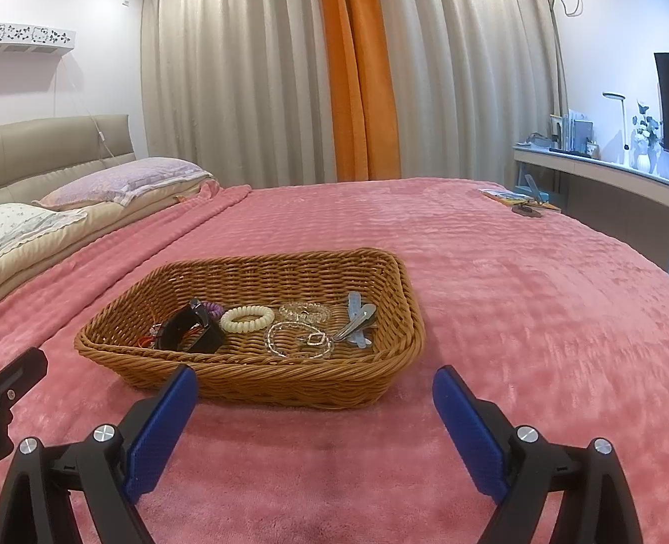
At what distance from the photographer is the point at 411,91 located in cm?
173.6

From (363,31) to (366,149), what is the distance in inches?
33.42

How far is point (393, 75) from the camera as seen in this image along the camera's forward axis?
1.72m

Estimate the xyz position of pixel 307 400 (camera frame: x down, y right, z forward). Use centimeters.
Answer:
(8.8, -1.8, 19.8)

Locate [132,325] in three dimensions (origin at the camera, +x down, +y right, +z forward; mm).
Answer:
(54, -210, 268)

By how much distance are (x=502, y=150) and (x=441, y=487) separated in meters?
2.23

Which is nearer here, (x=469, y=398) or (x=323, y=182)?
(x=469, y=398)

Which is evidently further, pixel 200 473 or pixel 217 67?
pixel 217 67

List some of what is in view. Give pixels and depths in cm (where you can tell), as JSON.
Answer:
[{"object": "black watch", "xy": [191, 333]}, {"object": "wicker basket", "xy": [259, 378], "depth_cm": 16.6}, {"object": "cream coil hair tie", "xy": [247, 319]}]

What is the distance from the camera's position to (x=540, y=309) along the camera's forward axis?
11.64 inches

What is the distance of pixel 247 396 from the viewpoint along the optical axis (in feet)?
0.66

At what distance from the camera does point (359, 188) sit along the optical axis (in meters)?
1.18

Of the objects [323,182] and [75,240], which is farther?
[323,182]

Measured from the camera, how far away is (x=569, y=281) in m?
0.35

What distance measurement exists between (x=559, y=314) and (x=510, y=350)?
10.6cm

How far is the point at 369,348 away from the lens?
253 mm

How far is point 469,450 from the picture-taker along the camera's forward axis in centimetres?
7.7

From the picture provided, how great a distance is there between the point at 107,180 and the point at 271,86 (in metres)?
1.34
